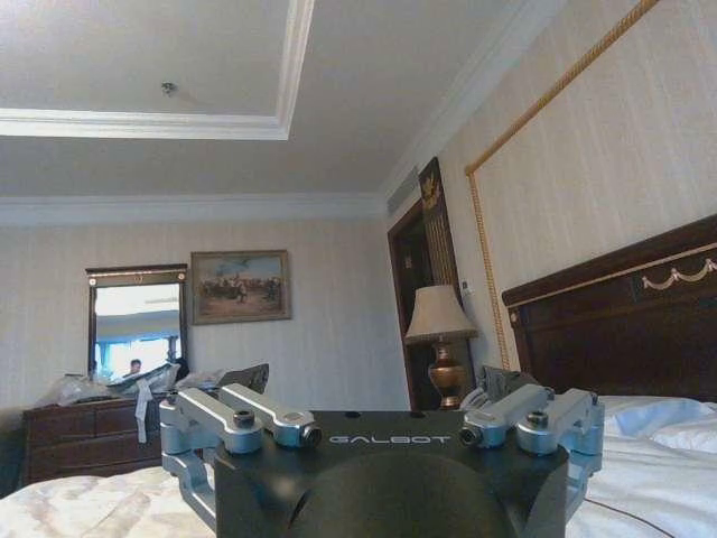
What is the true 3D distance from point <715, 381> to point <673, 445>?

~0.54 m

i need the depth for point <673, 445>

~0.92 m

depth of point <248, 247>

~3.81 m

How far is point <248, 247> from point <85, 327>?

~1.39 m

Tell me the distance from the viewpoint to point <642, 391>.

~1.52 m

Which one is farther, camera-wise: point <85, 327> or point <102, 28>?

Point <85, 327>

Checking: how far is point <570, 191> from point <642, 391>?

~0.85 m

